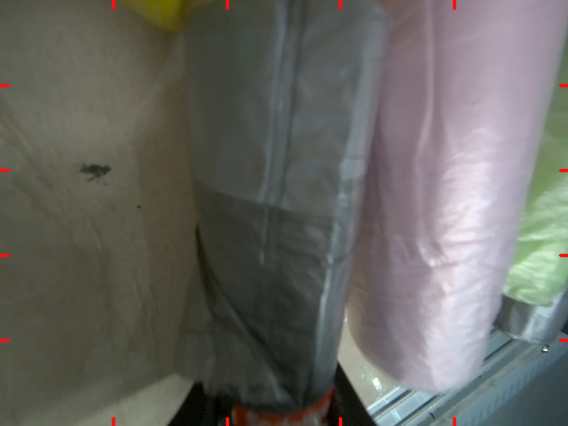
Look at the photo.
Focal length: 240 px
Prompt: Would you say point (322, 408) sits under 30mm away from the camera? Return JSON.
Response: {"value": false}

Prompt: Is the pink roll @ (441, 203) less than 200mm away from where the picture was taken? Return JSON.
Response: {"value": true}

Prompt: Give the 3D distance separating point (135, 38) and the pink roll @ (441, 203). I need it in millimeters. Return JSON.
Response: {"value_mm": 89}

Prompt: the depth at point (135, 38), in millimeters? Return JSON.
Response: {"value_mm": 57}

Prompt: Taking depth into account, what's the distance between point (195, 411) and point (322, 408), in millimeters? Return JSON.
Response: {"value_mm": 33}

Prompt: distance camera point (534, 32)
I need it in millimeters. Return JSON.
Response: {"value_mm": 52}

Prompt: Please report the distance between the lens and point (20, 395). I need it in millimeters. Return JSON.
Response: {"value_mm": 73}

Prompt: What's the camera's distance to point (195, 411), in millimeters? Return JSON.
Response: {"value_mm": 60}

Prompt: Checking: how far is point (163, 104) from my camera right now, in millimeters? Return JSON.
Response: {"value_mm": 64}

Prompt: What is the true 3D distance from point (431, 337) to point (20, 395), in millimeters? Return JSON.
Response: {"value_mm": 131}

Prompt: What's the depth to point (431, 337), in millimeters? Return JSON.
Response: {"value_mm": 78}

